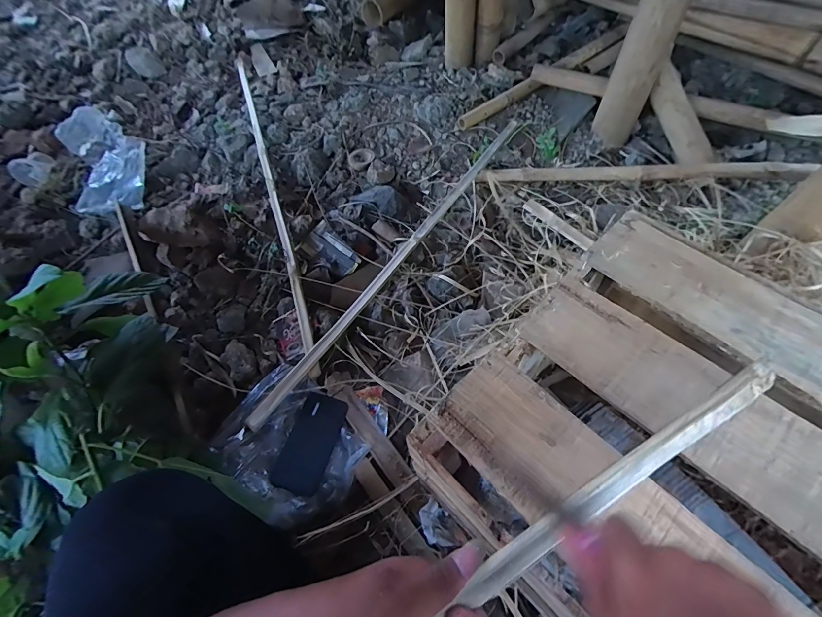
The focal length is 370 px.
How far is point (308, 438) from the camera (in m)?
0.627
